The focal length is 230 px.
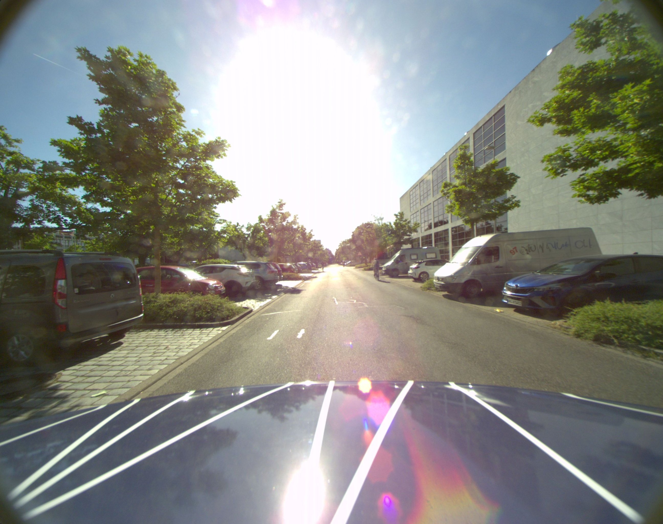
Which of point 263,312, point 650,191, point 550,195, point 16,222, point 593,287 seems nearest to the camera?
point 650,191

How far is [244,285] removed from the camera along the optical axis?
10.7 m

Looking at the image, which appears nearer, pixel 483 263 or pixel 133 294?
pixel 133 294

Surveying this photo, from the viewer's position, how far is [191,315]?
6.22m

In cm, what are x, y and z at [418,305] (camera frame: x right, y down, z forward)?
(292, 139, 792)

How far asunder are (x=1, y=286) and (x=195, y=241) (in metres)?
25.0

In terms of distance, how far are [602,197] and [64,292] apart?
1115cm

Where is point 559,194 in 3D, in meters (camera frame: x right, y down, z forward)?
(15.46, -4.75, 15.89)

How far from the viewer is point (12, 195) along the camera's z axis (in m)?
10.3

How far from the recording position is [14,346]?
3539mm

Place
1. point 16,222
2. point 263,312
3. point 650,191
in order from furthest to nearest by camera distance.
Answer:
point 16,222 > point 263,312 > point 650,191

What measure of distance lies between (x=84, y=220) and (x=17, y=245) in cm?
214

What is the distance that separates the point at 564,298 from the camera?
5411 millimetres

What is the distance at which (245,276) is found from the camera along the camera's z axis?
1088cm

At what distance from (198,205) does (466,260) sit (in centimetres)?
964

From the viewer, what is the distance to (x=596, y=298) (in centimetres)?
542

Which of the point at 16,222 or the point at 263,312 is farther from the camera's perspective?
the point at 16,222

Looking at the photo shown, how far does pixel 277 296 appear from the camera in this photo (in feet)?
37.7

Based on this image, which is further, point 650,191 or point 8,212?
point 8,212

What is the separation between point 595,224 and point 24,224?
28.1m

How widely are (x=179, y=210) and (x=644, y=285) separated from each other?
12.2 m

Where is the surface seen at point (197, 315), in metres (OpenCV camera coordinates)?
(-3.67, 1.38, 6.33)

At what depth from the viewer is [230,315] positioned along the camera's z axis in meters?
6.71
